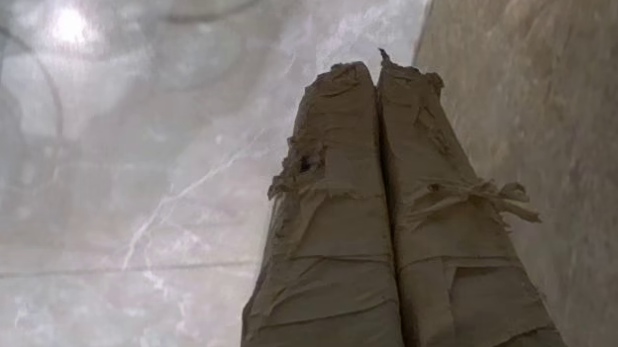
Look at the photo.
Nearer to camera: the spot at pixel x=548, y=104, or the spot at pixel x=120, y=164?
the spot at pixel x=548, y=104
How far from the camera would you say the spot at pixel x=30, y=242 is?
~32.8 inches
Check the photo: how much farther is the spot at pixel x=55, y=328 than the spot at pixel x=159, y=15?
~14.2 inches
